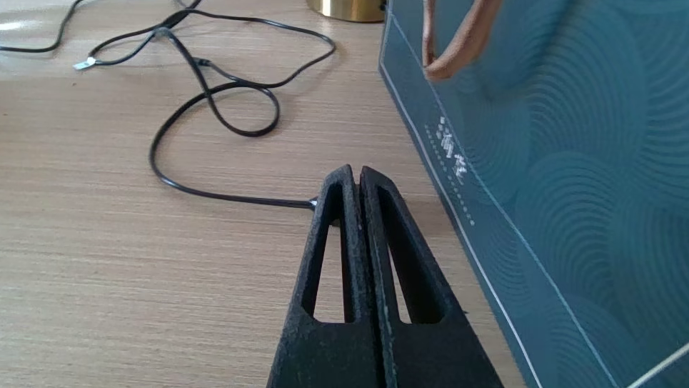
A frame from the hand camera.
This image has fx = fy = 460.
The camera sees pixel (555, 38) at a depth of 6.8 in.
The distance between the lens and pixel (166, 26) is 18.1 in.
Pixel (480, 288) sits 10.7 in from the camera.
